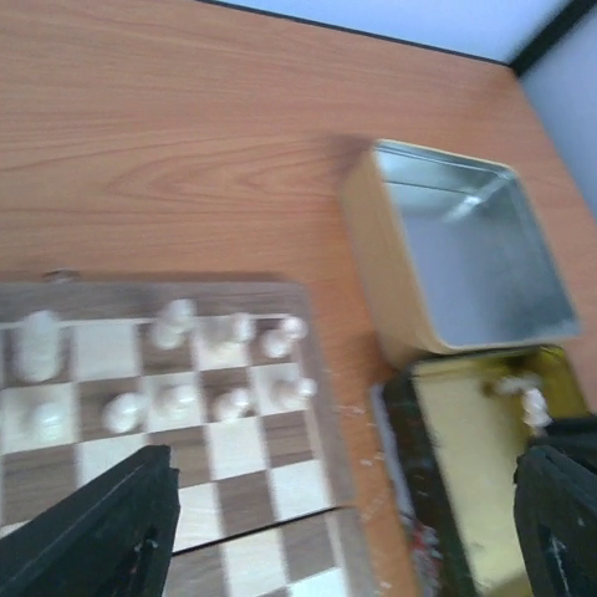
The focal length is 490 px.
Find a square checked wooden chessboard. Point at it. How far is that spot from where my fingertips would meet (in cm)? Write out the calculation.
Where the fingertips would meet: at (347, 477), depth ≈ 9.5 cm
Square checked wooden chessboard: at (268, 467), depth ≈ 26.8 cm
Forward = object depth - fingertip depth = 26.8 - 9.5 = 17.3 cm
Right of the fingertips ≈ -4.1 cm
Down from the fingertips ≈ 5.7 cm
Distance = √(forward² + right² + down²) = √(17.3² + (-4.1)² + 5.7²) = 18.7 cm
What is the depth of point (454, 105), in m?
0.59
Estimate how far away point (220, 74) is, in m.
0.41
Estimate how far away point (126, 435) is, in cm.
23.9
